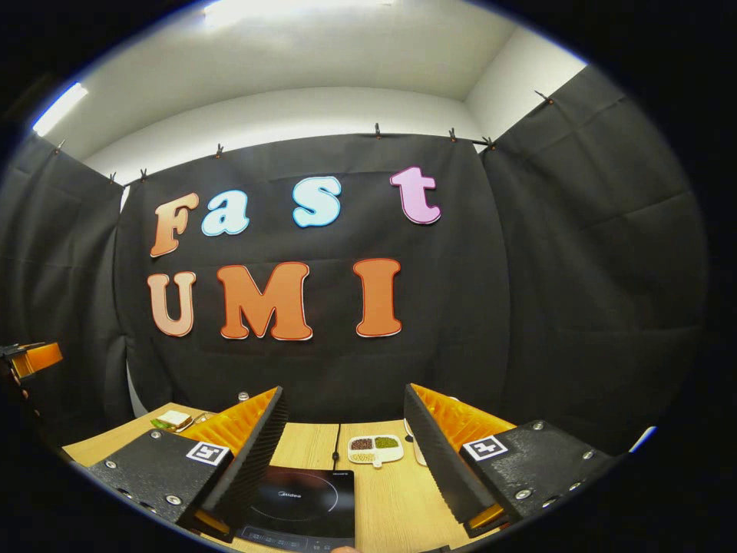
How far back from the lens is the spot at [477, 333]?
Close to 82.5 cm.
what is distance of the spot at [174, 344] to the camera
72.7 cm from the camera.
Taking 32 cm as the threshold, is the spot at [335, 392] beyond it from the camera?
yes
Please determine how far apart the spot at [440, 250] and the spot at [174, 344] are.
I get 112.3 cm.
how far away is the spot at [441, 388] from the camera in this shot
I'd say 79.2 cm.
